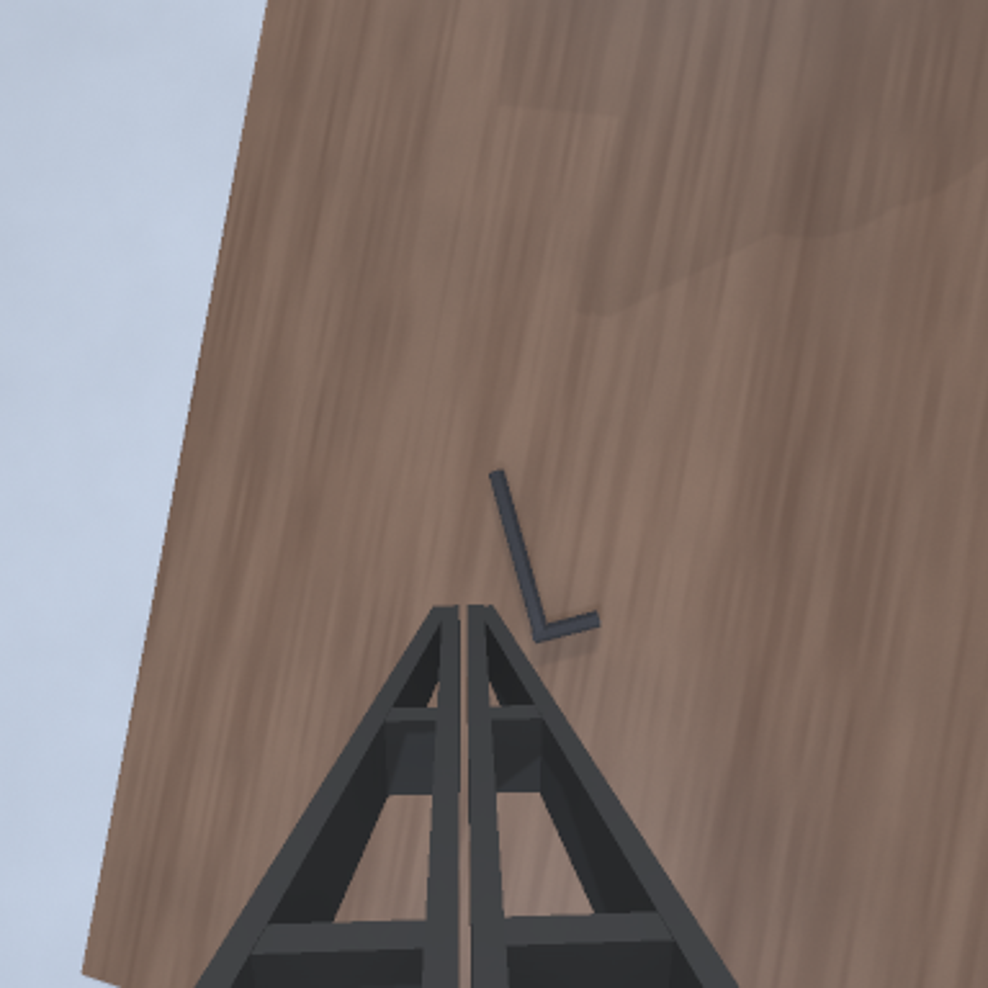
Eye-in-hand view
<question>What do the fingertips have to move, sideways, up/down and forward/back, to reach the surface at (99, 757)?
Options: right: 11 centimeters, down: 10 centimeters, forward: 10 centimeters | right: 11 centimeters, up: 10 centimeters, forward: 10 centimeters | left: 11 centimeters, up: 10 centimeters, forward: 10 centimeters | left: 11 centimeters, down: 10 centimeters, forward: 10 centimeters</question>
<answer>left: 11 centimeters, down: 10 centimeters, forward: 10 centimeters</answer>
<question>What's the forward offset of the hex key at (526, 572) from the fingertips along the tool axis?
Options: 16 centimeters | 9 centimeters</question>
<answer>9 centimeters</answer>
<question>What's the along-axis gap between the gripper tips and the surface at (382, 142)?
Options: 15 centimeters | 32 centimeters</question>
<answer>15 centimeters</answer>
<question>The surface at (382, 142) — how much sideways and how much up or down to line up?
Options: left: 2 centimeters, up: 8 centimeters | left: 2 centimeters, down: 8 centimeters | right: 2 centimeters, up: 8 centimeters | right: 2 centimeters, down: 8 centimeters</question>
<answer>left: 2 centimeters, up: 8 centimeters</answer>
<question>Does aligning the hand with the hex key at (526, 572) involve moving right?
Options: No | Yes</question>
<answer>Yes</answer>
